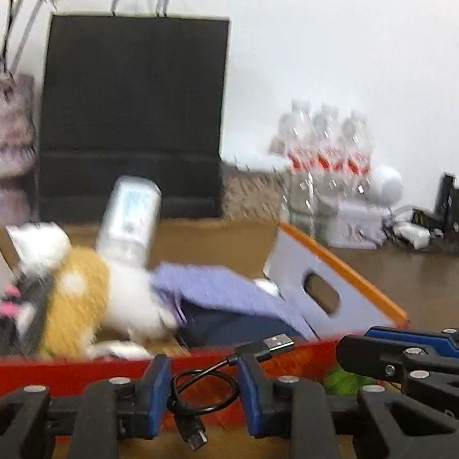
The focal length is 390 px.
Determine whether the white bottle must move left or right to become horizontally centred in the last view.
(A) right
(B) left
A
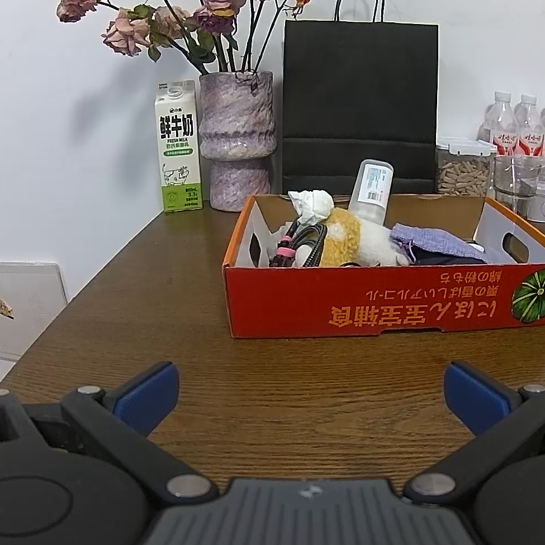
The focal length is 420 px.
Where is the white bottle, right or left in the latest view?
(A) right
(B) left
A
